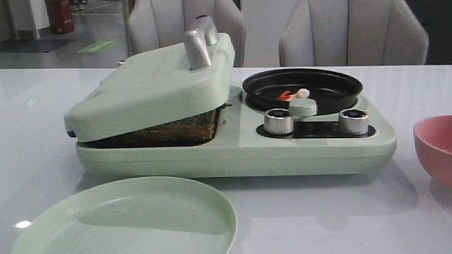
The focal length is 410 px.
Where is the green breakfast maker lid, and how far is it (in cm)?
(161, 88), 40.6 cm
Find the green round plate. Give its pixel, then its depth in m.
(131, 249), 0.353 m
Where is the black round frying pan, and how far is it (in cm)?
(334, 92), 61.2 cm
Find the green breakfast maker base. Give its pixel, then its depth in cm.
(242, 147), 42.7 cm
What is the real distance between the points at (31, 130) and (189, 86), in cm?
36.9
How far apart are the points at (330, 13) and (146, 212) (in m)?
1.182
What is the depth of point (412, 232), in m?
0.388
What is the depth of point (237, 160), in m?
0.427
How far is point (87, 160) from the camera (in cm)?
42.6
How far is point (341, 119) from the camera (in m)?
0.452
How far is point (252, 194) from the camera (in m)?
0.457
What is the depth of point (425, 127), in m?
0.494
